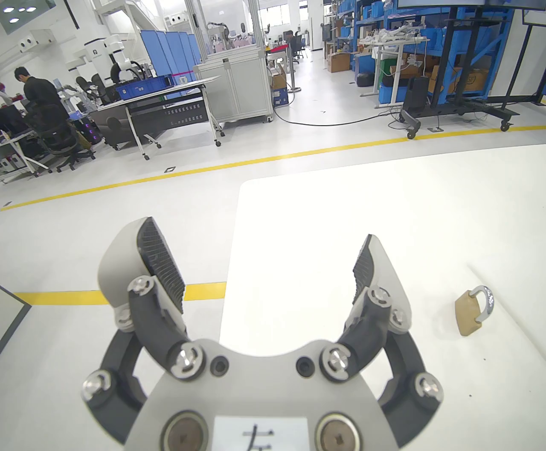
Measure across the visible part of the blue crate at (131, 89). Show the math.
True span ≈ 63.3 cm
Opposite edges: (119, 93), (172, 79)
Span in the image = √((172 − 119)² + (93 − 79)²) = 55 px
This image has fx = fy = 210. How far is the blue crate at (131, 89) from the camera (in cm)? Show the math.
Distance from the camera = focal length × true span ÷ span in the image = 210 × 63.3 ÷ 55 = 241.7 cm
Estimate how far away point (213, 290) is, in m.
1.092
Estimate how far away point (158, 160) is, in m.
2.552
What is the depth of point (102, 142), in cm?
373.4
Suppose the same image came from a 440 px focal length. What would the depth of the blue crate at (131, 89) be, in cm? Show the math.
Distance from the camera = focal length × true span ÷ span in the image = 440 × 63.3 ÷ 55 = 506.4 cm
